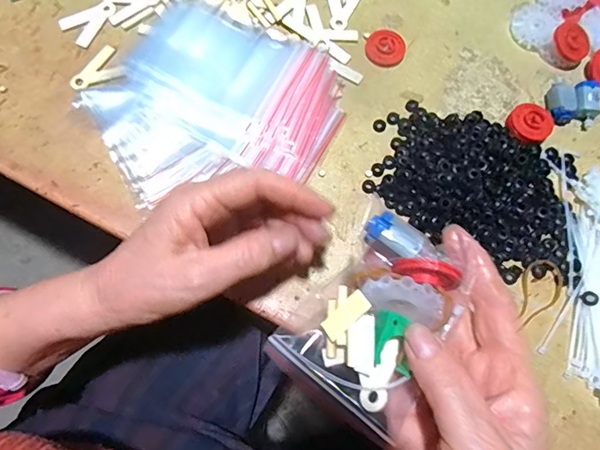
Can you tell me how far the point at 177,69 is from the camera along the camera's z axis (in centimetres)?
34.0

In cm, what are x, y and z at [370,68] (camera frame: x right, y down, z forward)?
(5.7, -12.8, 36.3)

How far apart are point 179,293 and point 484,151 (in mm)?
237

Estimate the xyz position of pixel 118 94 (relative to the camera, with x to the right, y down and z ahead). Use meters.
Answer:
(-0.137, -0.098, 0.330)

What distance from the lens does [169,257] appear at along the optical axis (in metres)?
0.23

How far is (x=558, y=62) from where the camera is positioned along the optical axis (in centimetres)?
36.7

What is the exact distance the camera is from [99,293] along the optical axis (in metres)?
0.24

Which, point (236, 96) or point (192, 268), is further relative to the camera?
point (236, 96)

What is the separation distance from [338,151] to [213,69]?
0.387ft

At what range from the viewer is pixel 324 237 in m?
0.26

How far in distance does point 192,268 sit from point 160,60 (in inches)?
7.54

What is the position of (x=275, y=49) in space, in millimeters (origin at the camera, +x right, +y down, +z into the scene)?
(-19, -140, 352)

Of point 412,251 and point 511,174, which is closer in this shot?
point 412,251

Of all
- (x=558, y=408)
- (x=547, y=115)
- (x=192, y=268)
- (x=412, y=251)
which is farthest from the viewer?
(x=547, y=115)

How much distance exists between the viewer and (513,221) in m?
0.32

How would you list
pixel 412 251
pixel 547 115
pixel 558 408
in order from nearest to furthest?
1. pixel 412 251
2. pixel 558 408
3. pixel 547 115

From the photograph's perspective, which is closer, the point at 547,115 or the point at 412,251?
the point at 412,251

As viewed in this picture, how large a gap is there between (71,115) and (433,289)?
0.29m

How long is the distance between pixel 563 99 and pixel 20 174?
0.41 metres

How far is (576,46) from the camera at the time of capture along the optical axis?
0.36 m

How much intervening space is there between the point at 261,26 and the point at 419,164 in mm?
173

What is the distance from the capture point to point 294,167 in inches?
12.98

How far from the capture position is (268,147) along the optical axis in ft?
1.08
